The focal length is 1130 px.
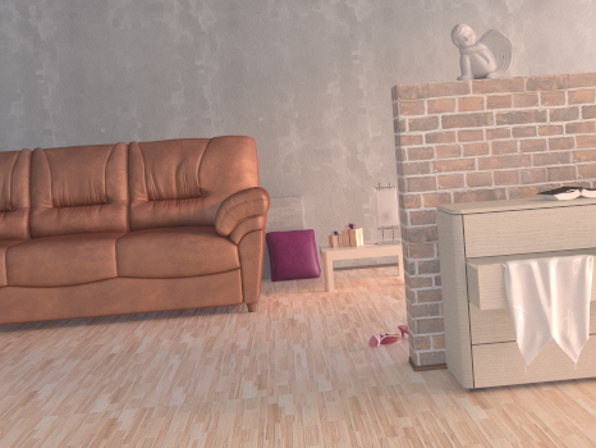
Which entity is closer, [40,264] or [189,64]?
[40,264]

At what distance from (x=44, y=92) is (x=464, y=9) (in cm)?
289

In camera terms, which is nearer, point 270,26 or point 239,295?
point 239,295

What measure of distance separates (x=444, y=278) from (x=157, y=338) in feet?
6.30

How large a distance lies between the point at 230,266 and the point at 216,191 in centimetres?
80

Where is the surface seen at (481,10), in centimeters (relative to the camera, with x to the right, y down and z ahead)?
(126, -147, 773)

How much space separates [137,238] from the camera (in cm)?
607

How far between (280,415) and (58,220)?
3.28 meters

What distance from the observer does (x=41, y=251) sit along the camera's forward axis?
19.8 feet

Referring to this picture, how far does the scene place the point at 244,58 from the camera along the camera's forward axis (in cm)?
772

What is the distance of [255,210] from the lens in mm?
6034

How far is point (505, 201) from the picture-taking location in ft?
13.0

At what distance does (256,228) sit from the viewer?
238 inches

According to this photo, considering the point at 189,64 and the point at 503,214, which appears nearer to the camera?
the point at 503,214

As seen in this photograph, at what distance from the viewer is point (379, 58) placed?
7.73 metres

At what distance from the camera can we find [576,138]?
4135 millimetres

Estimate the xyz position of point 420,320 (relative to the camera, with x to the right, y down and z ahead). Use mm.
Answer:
(451, 356, 4168)

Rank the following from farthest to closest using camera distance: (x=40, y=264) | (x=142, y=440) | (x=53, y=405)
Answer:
(x=40, y=264), (x=53, y=405), (x=142, y=440)

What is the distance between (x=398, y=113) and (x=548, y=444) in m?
1.50

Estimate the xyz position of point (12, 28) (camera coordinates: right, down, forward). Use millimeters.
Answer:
(-1878, -1290, 7685)

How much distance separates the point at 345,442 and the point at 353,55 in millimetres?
4812

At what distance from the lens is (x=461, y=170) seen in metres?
4.13

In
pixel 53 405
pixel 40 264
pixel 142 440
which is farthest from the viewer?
pixel 40 264
